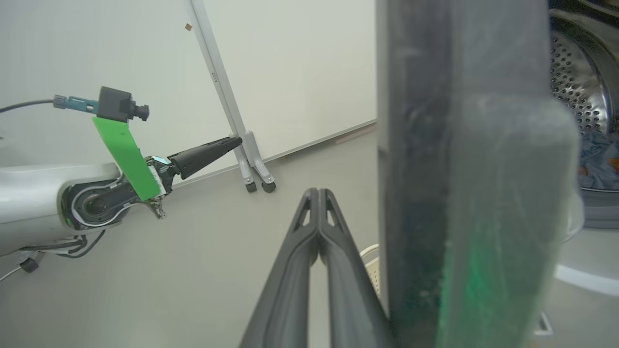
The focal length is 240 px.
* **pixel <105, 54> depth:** 26.7 inches
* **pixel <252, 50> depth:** 31.5 inches
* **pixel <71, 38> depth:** 25.1 inches
